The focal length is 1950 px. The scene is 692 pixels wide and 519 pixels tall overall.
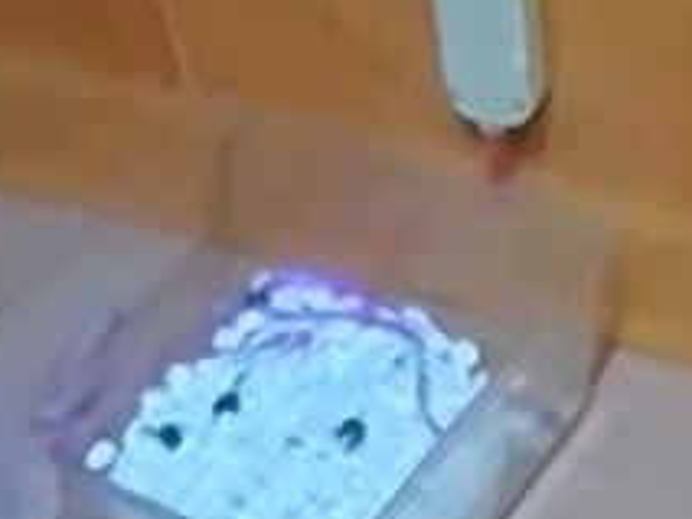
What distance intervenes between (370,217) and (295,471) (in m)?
0.23

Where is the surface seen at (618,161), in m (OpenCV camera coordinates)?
(0.161, -0.058, 1.149)

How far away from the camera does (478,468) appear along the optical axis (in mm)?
1172

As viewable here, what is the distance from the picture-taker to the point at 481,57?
1.08m

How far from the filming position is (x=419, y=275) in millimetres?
1396

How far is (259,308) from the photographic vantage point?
132.9 cm

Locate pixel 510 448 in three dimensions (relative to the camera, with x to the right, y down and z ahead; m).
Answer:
(0.100, 0.115, 1.186)

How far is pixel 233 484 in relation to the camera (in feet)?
4.00

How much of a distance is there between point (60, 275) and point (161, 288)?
0.07 m

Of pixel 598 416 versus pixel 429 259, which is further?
pixel 429 259

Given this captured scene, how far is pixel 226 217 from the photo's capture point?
1373 millimetres

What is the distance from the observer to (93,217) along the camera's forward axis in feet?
4.53

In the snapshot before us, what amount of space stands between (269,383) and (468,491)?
0.17m

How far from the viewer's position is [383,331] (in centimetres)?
128.8

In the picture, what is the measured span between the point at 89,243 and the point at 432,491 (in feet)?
1.15

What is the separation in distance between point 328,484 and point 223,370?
0.414 feet

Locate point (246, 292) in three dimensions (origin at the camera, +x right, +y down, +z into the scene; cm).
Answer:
(-6.7, 2.2, 134.0)

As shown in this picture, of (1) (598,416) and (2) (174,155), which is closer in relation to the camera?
(1) (598,416)

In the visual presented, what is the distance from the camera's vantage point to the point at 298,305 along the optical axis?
132.0 cm

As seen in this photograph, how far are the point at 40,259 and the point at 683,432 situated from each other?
469mm
